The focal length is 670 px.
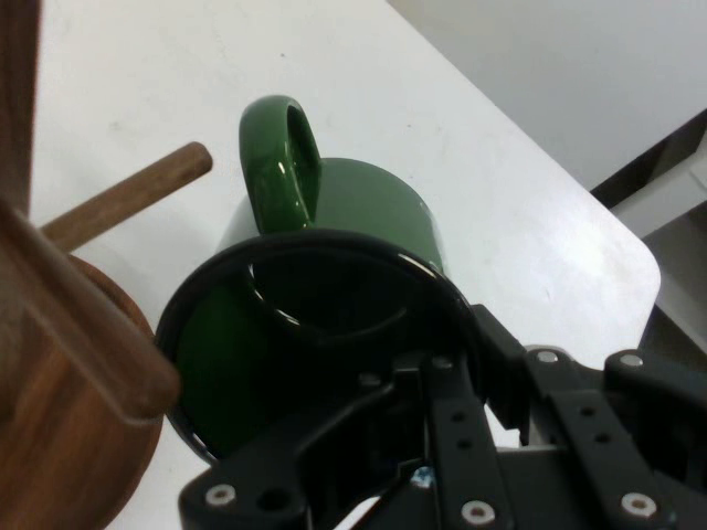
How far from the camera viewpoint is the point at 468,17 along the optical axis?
90.4 cm

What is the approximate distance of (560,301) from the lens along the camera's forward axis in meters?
0.493

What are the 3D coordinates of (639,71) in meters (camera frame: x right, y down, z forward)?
(0.374, -0.254, 0.885)

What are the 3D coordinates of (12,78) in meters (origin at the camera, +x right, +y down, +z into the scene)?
(-0.051, -0.028, 0.101)

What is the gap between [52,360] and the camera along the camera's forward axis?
0.291m

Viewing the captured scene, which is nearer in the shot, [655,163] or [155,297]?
[155,297]

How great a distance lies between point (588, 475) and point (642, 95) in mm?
922

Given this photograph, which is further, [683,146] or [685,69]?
[683,146]

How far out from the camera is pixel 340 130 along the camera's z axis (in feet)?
1.528

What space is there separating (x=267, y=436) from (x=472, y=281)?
1.144 feet

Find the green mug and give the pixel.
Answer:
(363, 210)

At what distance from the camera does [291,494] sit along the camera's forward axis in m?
0.108

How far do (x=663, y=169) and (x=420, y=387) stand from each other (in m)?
1.294

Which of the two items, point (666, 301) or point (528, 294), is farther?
point (666, 301)

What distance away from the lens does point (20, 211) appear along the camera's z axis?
12.1cm

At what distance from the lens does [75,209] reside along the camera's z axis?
0.588 feet

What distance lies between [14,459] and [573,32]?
2.716 ft

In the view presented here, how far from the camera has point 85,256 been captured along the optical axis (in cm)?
33.7
